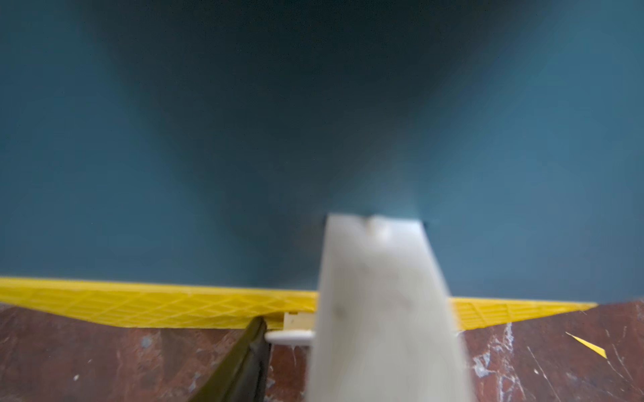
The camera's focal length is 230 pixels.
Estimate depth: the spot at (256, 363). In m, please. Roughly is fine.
0.08 m.

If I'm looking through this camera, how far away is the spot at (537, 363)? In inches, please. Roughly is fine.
I'd say 5 in.

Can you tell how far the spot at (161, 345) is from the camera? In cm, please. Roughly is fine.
That's 11 cm.

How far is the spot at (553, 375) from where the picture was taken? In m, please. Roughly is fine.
It's about 0.13 m away.

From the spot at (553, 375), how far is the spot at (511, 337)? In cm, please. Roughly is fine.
3 cm or so.

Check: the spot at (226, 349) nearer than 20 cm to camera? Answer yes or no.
Yes.

